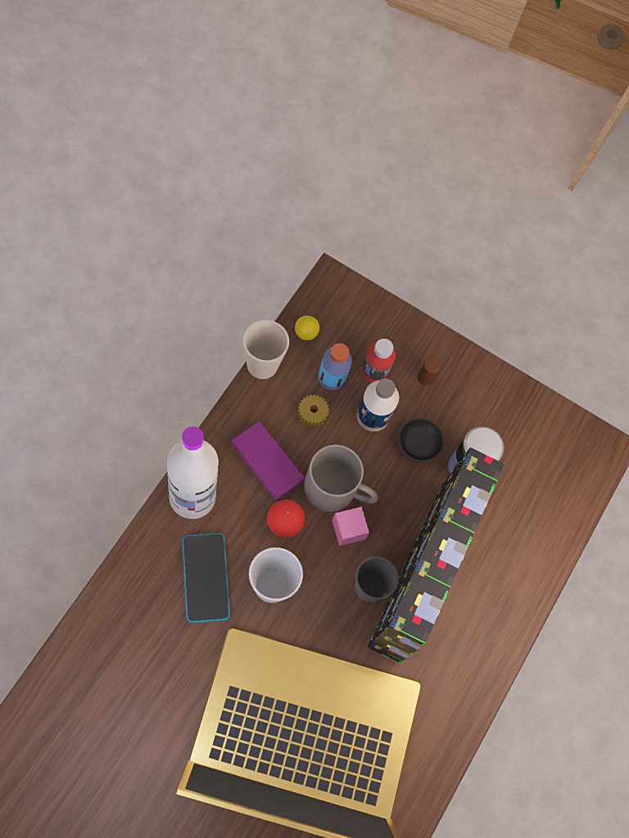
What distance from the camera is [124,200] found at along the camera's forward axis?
2.676 metres

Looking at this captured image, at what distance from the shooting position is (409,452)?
6.073ft

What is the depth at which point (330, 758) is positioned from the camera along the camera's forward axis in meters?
1.659

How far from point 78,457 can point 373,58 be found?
134.1cm

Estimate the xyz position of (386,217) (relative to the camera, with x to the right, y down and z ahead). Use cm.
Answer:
(18.1, -50.9, 273.9)

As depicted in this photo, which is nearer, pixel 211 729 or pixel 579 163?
pixel 211 729

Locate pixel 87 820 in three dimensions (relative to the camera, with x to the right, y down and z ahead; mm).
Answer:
(-336, 593, 1604)

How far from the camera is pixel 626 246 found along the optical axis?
278.5 cm

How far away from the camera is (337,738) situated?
1670mm

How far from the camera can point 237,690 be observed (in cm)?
167.9

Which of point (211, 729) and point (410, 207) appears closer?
point (211, 729)

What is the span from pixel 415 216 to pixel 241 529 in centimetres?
125.0

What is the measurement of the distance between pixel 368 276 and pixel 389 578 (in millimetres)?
1120

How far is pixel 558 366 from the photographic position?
2.646m

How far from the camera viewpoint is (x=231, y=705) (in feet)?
5.479

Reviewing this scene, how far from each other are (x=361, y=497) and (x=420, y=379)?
246mm

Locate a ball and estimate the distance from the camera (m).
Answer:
(307,327), 1.874 m

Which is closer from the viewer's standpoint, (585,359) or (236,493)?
(236,493)

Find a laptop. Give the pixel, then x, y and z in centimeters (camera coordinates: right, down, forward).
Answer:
(301,739), at (-1.9, 49.1, 166.4)
